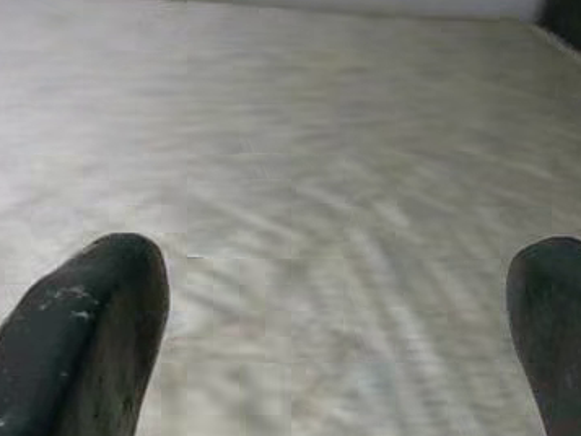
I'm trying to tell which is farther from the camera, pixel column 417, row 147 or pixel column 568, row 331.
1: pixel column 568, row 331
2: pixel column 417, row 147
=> 2
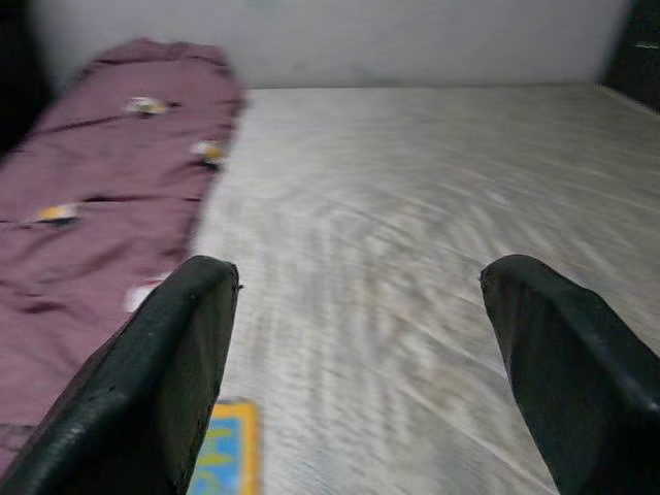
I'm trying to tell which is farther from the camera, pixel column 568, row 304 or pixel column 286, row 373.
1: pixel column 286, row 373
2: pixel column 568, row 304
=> 1
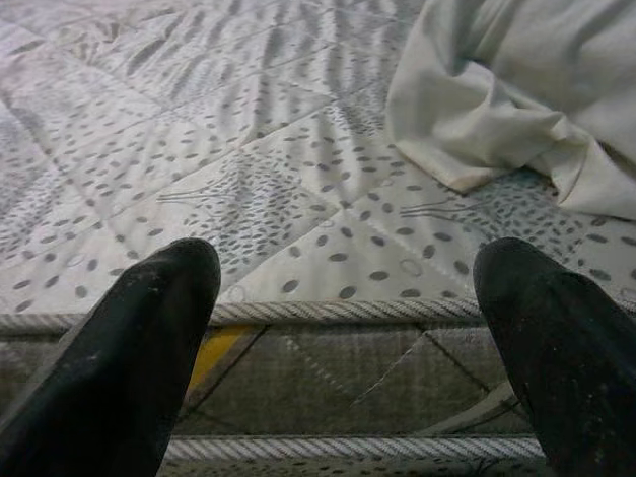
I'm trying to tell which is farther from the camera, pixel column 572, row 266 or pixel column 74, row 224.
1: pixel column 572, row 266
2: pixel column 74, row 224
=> 2
